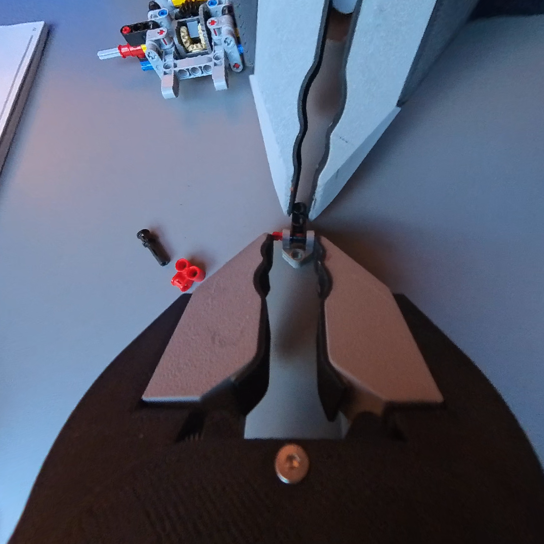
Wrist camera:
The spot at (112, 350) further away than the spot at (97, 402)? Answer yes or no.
Yes
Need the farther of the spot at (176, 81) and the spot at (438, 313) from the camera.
The spot at (176, 81)
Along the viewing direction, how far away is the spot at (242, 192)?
About 17.0 centimeters
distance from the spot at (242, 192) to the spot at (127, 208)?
About 7.3 centimeters
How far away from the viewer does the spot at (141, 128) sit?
About 19.5 centimeters
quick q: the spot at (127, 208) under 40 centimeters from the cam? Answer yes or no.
Yes
